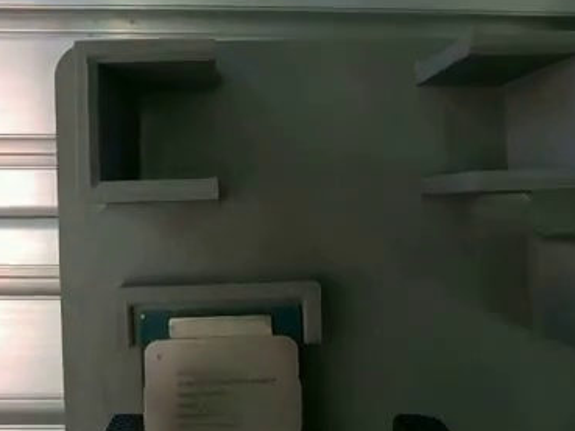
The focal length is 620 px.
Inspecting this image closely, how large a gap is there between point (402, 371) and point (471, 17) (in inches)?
4.38

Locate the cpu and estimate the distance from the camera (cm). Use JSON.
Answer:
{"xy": [222, 406], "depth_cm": 16.9}

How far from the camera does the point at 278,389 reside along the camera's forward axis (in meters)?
0.17

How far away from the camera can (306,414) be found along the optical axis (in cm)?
18.7

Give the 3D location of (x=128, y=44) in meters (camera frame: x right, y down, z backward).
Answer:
(-0.038, -0.041, -0.143)

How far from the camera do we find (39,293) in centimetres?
18.3

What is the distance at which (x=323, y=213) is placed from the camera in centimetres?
18.5

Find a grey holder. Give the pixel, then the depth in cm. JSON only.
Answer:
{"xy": [390, 266], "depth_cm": 18.8}

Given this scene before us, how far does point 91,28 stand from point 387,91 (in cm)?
9.2

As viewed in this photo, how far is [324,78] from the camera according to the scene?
0.18 meters

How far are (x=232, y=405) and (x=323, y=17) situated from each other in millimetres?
118

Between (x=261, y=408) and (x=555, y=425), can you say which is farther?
(x=555, y=425)

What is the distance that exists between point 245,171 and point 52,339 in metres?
0.08

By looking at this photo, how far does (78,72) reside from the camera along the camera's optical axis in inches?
5.52

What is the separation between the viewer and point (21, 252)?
0.597 feet

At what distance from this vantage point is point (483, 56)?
6.05 inches

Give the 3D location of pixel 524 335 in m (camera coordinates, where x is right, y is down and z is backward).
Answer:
(0.071, 0.036, -0.195)
